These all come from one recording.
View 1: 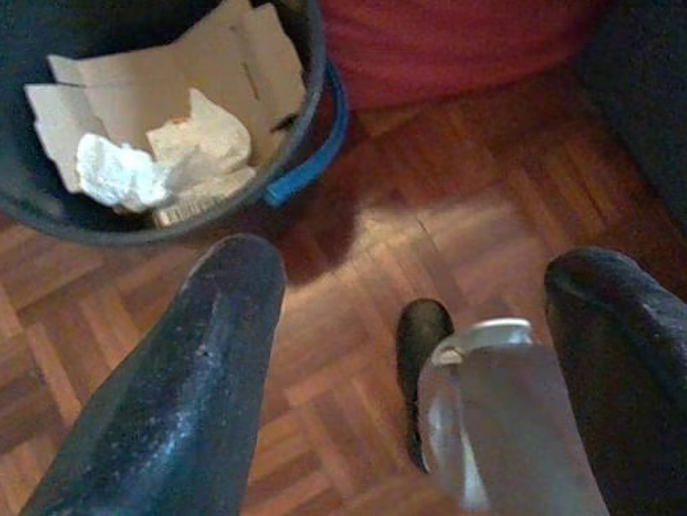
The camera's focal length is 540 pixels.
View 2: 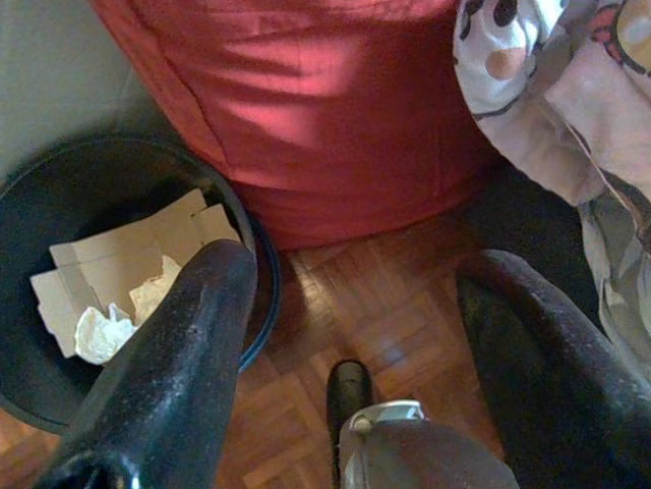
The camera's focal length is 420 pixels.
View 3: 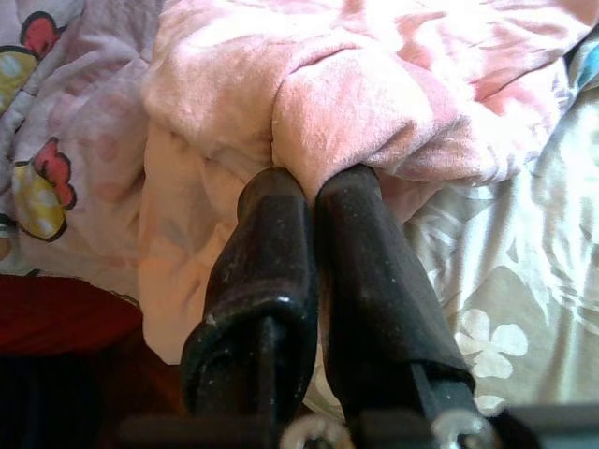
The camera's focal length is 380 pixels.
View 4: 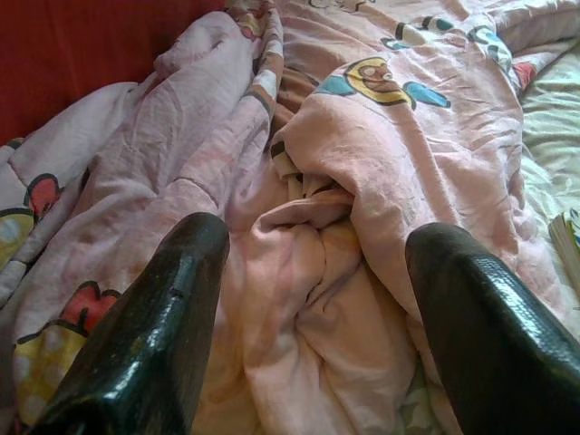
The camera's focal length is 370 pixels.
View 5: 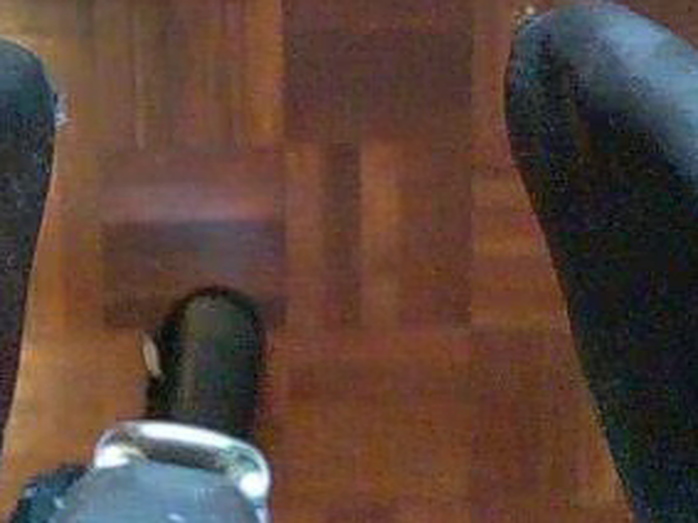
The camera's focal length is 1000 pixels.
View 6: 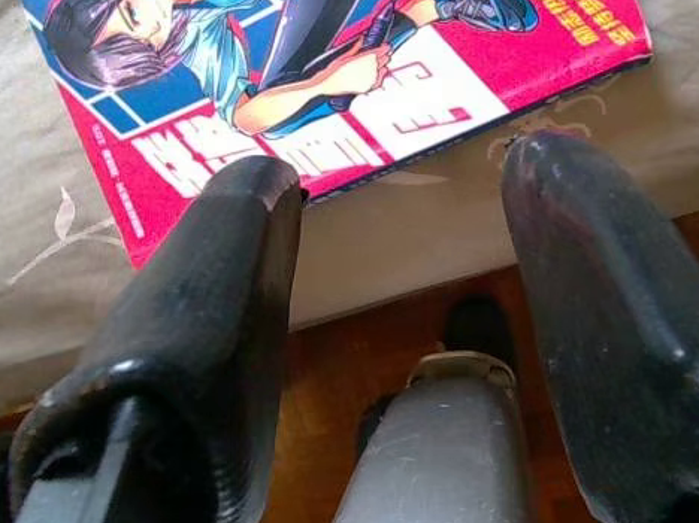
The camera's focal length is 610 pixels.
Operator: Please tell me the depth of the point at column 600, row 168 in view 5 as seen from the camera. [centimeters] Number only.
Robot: 8
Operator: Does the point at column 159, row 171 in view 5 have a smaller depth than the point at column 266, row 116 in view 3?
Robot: nope
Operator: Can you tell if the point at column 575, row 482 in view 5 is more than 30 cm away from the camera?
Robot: yep
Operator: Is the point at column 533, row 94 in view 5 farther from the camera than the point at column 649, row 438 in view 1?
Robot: yep
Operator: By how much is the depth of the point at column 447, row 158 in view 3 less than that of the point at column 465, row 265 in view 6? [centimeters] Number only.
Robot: 14
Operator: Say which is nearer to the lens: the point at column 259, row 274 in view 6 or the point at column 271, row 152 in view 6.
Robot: point at column 259, row 274 in view 6
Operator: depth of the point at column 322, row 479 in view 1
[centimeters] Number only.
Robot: 64
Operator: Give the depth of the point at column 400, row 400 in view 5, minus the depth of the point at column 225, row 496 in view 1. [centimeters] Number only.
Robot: 63
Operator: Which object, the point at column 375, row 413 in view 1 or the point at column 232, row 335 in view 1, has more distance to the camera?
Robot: point at column 375, row 413 in view 1
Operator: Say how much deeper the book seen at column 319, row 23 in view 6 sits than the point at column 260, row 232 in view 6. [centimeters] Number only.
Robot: 15
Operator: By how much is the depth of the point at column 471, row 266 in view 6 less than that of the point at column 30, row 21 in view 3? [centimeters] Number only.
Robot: 4
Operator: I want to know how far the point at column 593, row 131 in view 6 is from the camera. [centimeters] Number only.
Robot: 21
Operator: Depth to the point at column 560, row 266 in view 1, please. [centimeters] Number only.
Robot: 9
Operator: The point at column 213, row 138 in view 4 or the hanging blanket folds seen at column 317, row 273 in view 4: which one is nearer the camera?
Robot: hanging blanket folds seen at column 317, row 273 in view 4
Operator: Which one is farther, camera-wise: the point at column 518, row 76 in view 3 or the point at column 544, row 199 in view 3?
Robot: point at column 544, row 199 in view 3
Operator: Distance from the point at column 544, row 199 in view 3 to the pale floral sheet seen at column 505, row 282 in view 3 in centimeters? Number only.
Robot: 6
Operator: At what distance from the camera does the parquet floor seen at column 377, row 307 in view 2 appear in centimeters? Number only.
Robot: 66
